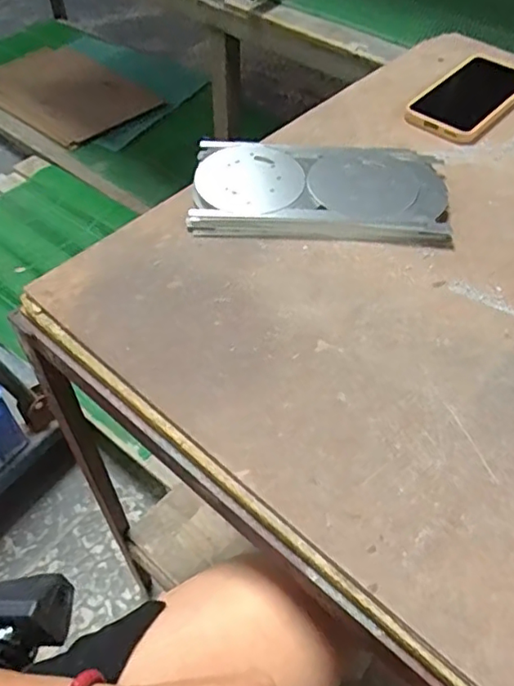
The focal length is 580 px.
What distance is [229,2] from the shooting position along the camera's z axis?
934 mm

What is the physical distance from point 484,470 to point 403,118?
389 millimetres

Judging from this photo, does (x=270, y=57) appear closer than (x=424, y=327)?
No

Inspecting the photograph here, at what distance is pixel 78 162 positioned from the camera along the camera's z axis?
184.0cm

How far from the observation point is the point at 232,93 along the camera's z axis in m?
1.021

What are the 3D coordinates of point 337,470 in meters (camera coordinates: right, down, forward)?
(0.051, 0.080, 0.362)

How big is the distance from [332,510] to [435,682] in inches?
4.02

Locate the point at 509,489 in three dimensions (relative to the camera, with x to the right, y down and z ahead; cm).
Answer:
(15.5, 9.0, 35.5)

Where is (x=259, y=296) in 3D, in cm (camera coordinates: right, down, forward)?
(0.2, -3.6, 44.9)

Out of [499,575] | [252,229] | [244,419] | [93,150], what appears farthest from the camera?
[93,150]

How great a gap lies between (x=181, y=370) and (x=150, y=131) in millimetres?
1636

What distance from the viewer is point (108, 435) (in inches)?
41.83

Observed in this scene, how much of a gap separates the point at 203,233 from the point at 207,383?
0.153 m

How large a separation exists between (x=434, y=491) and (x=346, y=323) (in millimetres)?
138

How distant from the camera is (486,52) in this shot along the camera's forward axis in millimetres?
691

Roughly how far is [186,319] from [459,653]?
274 millimetres

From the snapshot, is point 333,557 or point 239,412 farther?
point 239,412

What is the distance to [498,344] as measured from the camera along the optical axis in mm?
424

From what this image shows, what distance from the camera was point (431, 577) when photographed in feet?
1.059

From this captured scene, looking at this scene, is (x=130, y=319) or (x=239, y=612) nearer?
(x=239, y=612)

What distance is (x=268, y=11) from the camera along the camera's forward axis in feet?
2.893

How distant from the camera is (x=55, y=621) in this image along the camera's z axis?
305mm

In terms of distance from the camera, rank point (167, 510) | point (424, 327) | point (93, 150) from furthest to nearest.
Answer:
point (93, 150) > point (167, 510) > point (424, 327)
